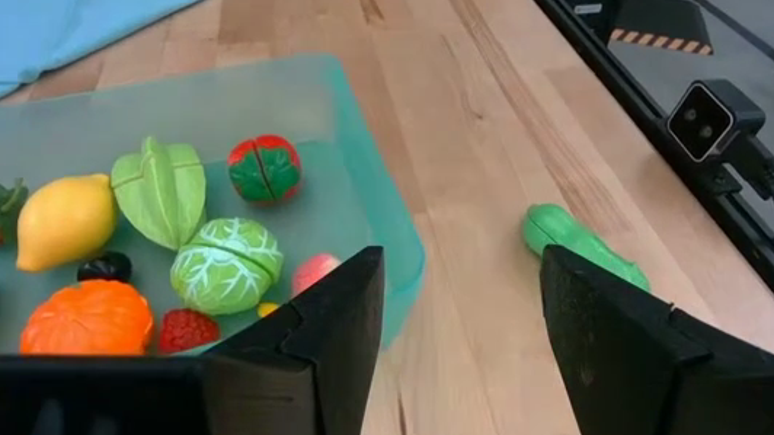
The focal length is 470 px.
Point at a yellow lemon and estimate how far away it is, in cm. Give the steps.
Location: (69, 211)
Opposite edges: (52, 182), (72, 259)
Apparent span = √((72 − 52)² + (259 − 182)²) = 80 px
True span ≈ 4.4 cm
Distance = focal length × true span / apparent span = 470 × 4.4 / 80 = 25.9 cm
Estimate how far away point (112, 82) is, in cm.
38.7
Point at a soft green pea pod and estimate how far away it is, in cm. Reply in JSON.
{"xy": [550, 226], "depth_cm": 26.9}
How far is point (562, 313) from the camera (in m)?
0.092
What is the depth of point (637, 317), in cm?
7.1
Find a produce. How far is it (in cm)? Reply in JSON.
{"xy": [159, 176], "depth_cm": 26.5}
